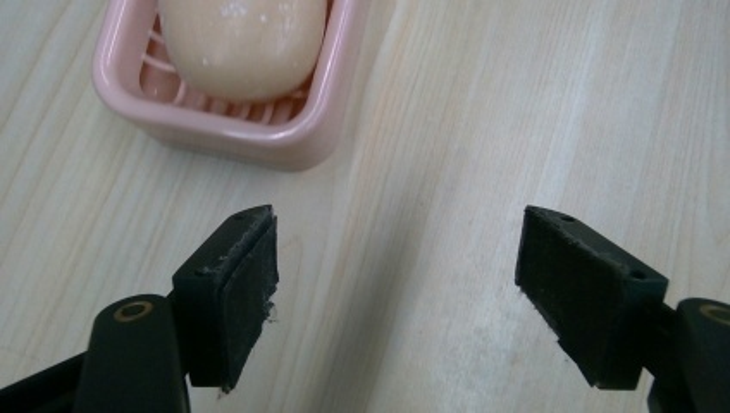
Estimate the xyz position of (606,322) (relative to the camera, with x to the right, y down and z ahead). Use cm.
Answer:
(4.5, 2.2, 7.0)

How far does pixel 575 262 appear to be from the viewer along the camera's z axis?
78mm

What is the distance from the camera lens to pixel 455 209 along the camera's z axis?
0.513 feet

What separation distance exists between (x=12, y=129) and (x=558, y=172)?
0.767 feet

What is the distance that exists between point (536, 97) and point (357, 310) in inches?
4.70

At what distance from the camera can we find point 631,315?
0.219 feet

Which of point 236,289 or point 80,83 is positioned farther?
point 80,83

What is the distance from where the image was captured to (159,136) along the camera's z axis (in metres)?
0.149

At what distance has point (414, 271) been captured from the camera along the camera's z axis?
15.3 centimetres

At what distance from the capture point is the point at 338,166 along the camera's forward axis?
0.518ft

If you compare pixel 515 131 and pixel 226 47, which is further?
pixel 515 131

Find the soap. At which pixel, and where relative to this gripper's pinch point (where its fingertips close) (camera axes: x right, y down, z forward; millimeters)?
[241,38], offset (-49, -61, 5)

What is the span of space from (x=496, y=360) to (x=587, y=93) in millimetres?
121

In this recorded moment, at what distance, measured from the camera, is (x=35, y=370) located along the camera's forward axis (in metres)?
0.147

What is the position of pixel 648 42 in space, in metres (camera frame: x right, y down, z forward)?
(0.127, -0.074, 0.166)

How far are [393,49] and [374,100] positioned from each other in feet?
0.083

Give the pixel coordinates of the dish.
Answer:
(233,129)

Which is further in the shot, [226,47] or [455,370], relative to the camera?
[455,370]

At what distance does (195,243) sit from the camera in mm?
153
